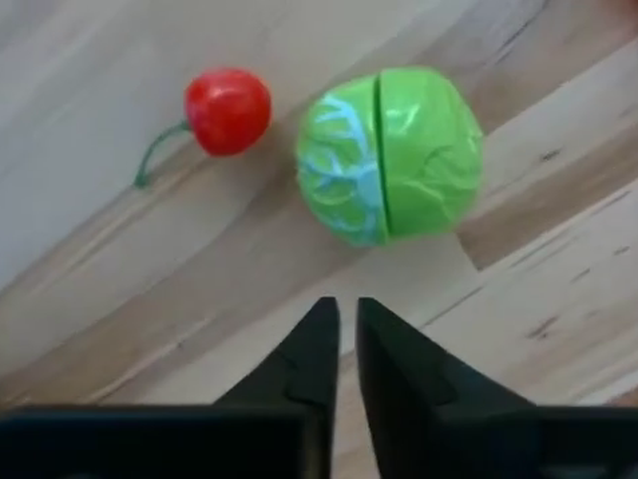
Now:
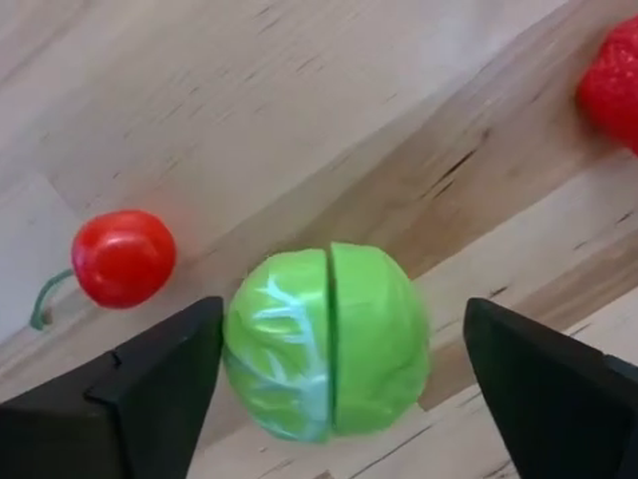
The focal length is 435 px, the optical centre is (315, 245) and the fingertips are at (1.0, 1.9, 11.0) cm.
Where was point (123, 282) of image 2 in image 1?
[227, 131]
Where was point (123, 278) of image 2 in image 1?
[227, 127]
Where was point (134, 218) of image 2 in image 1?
[235, 75]
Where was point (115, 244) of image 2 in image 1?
[222, 94]
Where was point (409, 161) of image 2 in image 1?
[474, 28]
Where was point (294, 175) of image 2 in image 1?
[371, 42]
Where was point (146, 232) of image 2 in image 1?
[247, 86]
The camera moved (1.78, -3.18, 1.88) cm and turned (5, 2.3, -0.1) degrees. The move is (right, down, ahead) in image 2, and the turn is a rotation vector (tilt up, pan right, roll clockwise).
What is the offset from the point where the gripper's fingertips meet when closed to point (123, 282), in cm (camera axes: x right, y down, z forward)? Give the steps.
In image 1: (227, 131)
Lens distortion: small
With the camera's turn undone = (227, 131) rotated by (-5, -2.3, 0.1) degrees = (211, 170)
Parallax in y = 170 - 282 = -112 px
Pixels from centre = 170 - 245 = -75 px
Depth = (focal length * move down - pixels from centre * move ahead) / parallax = (435 * (-3.18) - (-75) * 1.88) / (-112) = (-1383.3 - (-141)) / (-112) = -1242.3 / (-112) = 11.1 cm
Right of the camera = (x - centre x) * depth / focal length = (123 - 315) * 11.1 / 435 = -4.9 cm
Down from the camera = (y - centre y) * depth / focal length = (282 - 245) * 11.1 / 435 = 0.9 cm
From the fingertips = (right, down, depth) - fingertips = (-4.9, 0.9, 11.1) - (1.0, 1.9, 11.0) = (-5.9, -1.0, 0.1) cm
Is that point where the fingertips would close? no
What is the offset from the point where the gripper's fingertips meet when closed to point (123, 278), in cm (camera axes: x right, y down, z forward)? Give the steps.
In image 1: (227, 127)
Lens distortion: small
With the camera's turn undone = (227, 127) rotated by (-5, -2.3, 0.1) degrees = (211, 166)
Parallax in y = 166 - 278 = -112 px
Pixels from centre = 166 - 245 = -79 px
Depth = (focal length * move down - pixels from centre * move ahead) / parallax = (435 * (-3.18) - (-79) * 1.88) / (-112) = (-1383.3 - (-148.52)) / (-112) = -1234.78 / (-112) = 11.0 cm
Right of the camera = (x - centre x) * depth / focal length = (123 - 315) * 11.0 / 435 = -4.9 cm
Down from the camera = (y - centre y) * depth / focal length = (278 - 245) * 11.0 / 435 = 0.8 cm
From the fingertips = (right, down, depth) - fingertips = (-4.9, 0.8, 11.0) - (1.0, 1.9, 11.0) = (-5.9, -1.1, 0.0) cm
Is that point where the fingertips would close? no
